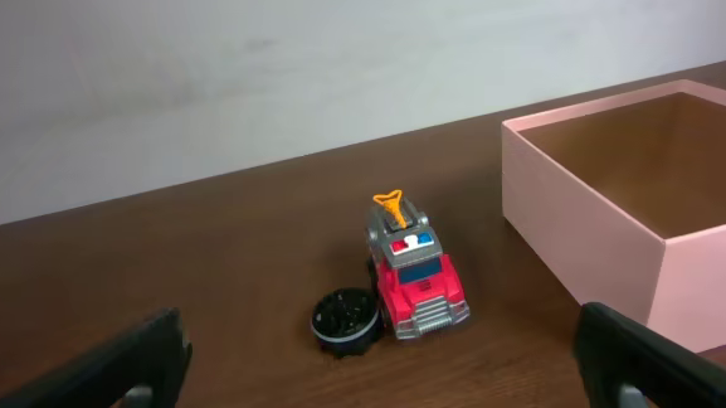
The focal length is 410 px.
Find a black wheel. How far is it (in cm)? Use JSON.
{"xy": [346, 317], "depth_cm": 30.5}
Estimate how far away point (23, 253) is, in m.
0.498
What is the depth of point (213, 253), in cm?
43.9
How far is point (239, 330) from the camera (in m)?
0.337
